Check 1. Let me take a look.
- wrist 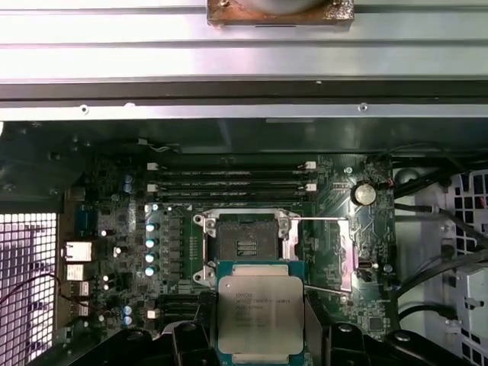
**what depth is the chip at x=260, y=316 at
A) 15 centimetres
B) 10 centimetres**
A

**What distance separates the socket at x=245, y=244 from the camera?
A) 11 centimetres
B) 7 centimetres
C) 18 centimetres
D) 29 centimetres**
D

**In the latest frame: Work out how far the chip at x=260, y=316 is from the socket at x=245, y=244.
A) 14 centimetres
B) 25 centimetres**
A

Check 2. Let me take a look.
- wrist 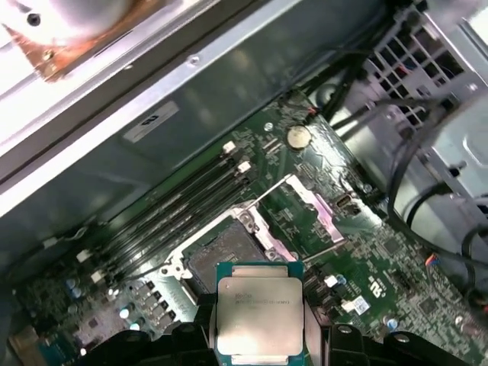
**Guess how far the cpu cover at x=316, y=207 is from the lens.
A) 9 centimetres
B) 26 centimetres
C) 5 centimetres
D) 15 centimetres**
B

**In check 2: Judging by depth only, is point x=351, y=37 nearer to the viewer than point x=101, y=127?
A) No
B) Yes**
A

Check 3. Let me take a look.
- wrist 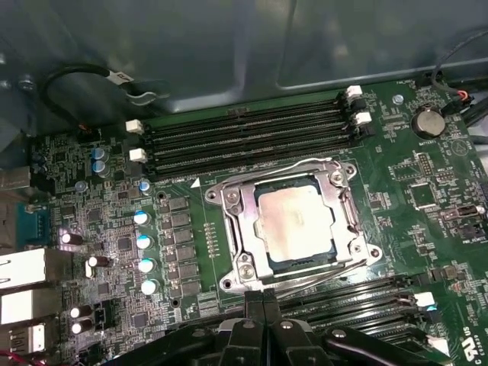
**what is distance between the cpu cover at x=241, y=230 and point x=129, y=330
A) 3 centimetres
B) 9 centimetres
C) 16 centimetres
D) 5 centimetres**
B

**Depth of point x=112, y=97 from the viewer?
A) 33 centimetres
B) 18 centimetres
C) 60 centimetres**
B

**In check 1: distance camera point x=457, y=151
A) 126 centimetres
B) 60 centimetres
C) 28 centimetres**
C

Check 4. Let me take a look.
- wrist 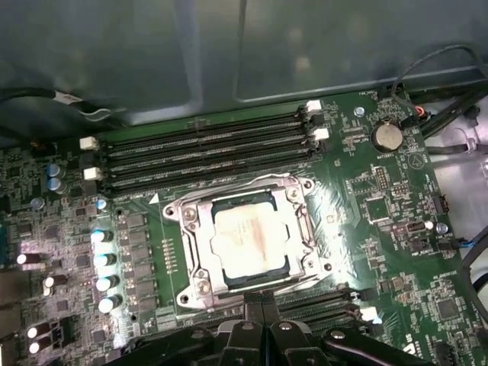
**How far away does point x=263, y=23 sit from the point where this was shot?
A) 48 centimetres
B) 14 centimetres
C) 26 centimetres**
B

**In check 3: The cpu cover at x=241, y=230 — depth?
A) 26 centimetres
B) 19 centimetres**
B

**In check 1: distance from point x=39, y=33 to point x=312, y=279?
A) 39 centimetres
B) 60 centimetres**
A

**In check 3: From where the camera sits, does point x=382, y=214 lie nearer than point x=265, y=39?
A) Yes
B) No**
B

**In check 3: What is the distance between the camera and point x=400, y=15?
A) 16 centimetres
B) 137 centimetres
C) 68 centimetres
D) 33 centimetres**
A

